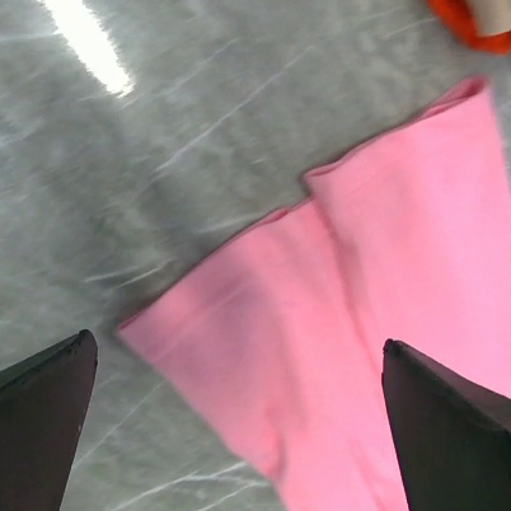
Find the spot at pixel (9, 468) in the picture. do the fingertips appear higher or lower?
higher

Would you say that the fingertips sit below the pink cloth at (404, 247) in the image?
yes

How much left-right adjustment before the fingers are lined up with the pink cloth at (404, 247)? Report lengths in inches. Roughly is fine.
right 3 inches

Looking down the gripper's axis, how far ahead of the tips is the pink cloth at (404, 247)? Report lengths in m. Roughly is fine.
0.11 meters

